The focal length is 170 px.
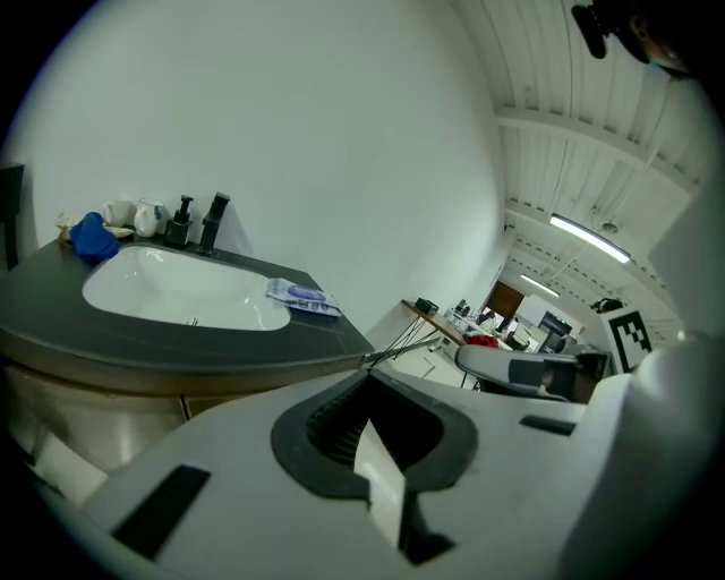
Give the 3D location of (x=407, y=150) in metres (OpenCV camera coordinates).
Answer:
(0.217, -0.704, 0.713)

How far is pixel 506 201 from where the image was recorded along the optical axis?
2.31 meters

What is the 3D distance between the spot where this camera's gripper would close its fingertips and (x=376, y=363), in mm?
1674

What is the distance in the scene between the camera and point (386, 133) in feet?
1.98

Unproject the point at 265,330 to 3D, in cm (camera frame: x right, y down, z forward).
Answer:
(-19.1, 8.1, 30.0)

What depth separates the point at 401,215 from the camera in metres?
0.93

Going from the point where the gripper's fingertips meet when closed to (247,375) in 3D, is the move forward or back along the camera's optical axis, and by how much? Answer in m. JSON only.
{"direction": "forward", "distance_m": 0.107}

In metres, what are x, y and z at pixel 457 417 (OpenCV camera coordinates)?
(0.037, 0.051, 0.053)

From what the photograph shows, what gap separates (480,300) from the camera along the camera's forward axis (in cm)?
341.9

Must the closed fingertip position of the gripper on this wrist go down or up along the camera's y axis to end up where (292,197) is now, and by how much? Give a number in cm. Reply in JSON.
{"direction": "up", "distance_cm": 37.9}

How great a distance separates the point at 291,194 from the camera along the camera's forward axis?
20.98 inches

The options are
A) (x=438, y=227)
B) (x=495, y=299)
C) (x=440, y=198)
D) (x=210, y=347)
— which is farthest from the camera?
(x=495, y=299)

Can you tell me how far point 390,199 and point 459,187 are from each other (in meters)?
0.81

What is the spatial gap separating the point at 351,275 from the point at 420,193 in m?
0.66

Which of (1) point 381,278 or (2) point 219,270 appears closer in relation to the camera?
(2) point 219,270

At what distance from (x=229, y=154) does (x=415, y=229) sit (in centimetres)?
102.9

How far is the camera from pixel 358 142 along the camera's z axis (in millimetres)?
561

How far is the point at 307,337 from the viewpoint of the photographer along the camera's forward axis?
0.35 metres

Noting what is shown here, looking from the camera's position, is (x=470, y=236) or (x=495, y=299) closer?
(x=470, y=236)

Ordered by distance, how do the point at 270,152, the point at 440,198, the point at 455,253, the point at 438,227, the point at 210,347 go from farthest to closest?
the point at 455,253, the point at 438,227, the point at 440,198, the point at 270,152, the point at 210,347

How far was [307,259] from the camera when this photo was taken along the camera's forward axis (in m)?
0.71

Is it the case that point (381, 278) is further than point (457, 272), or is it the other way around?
point (457, 272)

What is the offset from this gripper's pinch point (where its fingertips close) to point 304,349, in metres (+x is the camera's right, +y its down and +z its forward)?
(-0.125, 0.066, 0.203)

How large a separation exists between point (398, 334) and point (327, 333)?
1475mm

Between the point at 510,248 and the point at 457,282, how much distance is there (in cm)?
271.1

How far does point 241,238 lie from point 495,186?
2661 millimetres

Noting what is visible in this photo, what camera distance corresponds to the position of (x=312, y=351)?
1.047 feet
